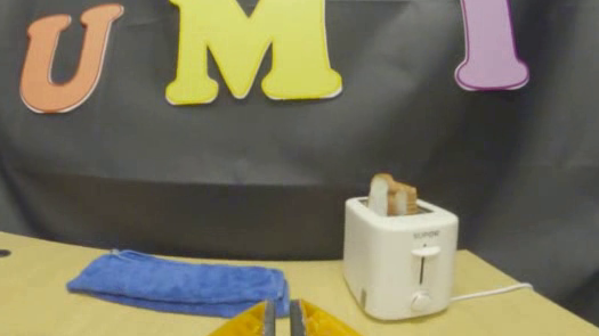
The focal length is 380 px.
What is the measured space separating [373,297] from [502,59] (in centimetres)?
48.4

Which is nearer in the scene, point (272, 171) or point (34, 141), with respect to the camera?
point (272, 171)

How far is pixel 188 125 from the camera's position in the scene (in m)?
0.691

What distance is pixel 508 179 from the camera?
596 mm

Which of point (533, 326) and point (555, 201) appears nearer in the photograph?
point (533, 326)

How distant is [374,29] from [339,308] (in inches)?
21.27

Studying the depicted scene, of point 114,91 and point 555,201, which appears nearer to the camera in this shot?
point 555,201

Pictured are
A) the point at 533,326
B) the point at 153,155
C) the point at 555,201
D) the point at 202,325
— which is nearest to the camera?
the point at 533,326

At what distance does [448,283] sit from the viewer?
1.439 ft

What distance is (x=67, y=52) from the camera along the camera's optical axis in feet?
2.451

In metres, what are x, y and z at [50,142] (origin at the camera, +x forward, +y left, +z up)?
(0.731, 0.588, 0.055)

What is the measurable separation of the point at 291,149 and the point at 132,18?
20.10 inches

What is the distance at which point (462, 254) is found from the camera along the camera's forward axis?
662 mm

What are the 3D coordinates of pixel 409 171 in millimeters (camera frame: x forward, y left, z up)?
(639, -195, -9)

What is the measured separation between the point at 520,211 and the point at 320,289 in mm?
396

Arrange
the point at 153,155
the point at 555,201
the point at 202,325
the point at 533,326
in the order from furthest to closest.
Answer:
the point at 153,155, the point at 555,201, the point at 202,325, the point at 533,326

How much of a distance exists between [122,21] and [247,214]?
57.8cm

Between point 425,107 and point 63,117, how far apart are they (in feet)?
2.565

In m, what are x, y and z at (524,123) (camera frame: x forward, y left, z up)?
(0.567, -0.402, 0.081)

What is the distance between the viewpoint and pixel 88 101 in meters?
0.726

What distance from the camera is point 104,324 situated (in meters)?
0.424

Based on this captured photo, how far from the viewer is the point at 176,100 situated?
698 mm

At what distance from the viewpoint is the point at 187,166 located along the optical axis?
689 millimetres
